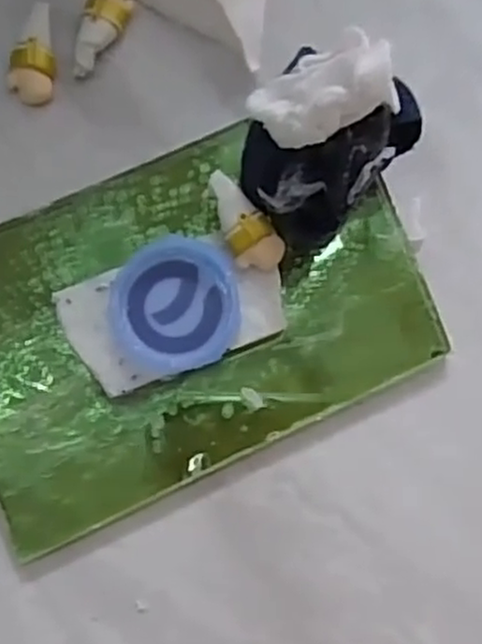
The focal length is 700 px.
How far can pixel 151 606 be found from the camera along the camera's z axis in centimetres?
14.2

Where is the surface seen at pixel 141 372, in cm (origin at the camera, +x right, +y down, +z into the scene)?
(-2.1, 1.1, 14.4)

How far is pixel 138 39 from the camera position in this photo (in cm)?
16.6

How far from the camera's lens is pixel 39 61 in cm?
15.8

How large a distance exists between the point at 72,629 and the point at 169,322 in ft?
0.226

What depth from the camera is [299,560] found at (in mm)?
147

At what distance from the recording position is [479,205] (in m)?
0.165

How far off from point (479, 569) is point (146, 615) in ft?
0.235

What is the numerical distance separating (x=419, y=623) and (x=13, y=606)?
87 millimetres

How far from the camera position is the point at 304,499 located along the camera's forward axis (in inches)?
5.87

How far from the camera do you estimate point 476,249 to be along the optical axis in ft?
0.534

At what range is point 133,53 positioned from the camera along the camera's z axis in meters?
0.165

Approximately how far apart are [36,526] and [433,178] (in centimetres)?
11.5

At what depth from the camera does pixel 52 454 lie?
0.142 metres

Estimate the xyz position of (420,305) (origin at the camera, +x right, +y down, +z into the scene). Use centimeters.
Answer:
(3.8, -0.3, 15.4)

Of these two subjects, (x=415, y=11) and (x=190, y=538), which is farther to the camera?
(x=415, y=11)

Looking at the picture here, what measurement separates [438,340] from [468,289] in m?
0.015

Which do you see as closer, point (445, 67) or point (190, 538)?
point (190, 538)

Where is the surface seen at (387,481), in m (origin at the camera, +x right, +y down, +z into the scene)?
(0.032, 0.035, 0.152)

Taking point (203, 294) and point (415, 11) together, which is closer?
point (203, 294)
